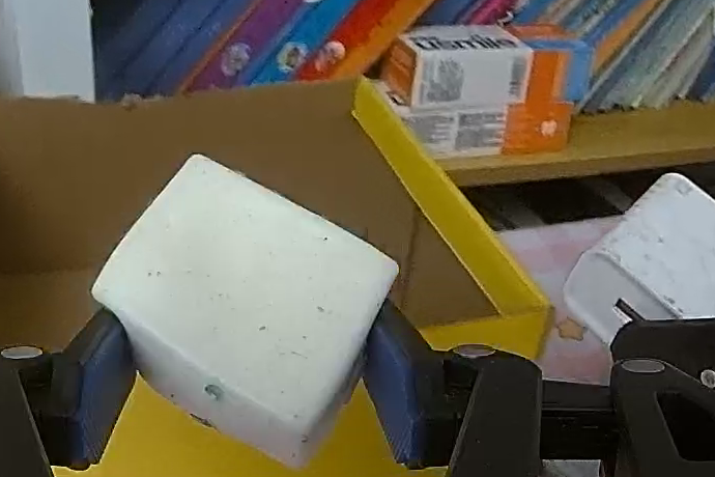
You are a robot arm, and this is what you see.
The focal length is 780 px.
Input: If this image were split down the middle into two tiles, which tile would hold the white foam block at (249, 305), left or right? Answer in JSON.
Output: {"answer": "left"}
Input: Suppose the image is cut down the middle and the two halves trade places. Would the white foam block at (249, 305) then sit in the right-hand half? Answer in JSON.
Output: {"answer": "yes"}
